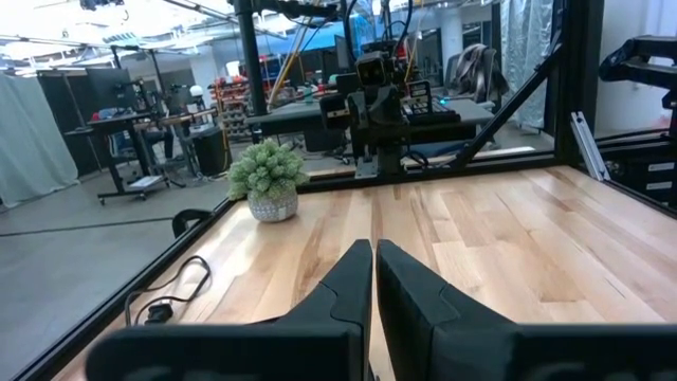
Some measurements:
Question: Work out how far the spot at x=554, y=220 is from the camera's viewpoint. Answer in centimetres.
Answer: Around 47.5 cm.

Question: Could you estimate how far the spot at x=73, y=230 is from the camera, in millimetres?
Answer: Roughly 3127 mm.

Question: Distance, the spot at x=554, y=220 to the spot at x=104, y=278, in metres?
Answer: About 2.637 m apart.

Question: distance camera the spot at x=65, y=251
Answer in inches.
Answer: The spot at x=65, y=251 sits about 108.0 in away.

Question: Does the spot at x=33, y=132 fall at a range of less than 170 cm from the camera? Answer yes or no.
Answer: No

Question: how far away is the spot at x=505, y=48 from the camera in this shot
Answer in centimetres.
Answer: The spot at x=505, y=48 sits about 430.6 cm away.

